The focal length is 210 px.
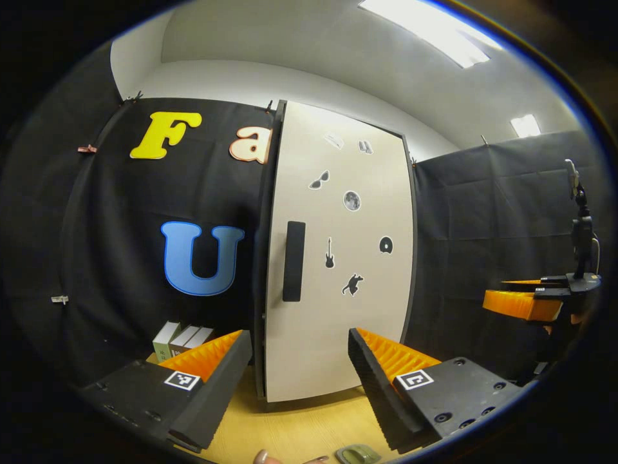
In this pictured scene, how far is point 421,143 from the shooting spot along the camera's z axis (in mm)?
1597

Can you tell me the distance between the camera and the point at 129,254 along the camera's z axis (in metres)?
0.559

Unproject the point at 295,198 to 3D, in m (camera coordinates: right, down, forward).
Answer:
(-0.026, -0.074, 0.399)

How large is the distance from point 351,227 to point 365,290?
0.518 ft

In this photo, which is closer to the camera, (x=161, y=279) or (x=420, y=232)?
(x=161, y=279)

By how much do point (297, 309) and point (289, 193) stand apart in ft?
0.848

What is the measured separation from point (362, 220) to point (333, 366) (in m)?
0.388

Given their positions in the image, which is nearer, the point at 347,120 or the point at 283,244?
the point at 283,244

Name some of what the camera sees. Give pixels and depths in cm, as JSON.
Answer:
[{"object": "cabinet door", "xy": [338, 258], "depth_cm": 40.9}]

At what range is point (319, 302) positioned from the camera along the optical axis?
0.386 metres

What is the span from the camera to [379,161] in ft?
1.570

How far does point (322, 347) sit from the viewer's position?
14.83 inches

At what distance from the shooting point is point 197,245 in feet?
2.260

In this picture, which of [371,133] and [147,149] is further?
[147,149]

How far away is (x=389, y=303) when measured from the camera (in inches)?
17.00

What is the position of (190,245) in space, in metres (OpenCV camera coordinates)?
(-0.443, 0.055, 0.678)

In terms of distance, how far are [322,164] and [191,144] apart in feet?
2.148

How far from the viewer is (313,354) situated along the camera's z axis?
369 millimetres
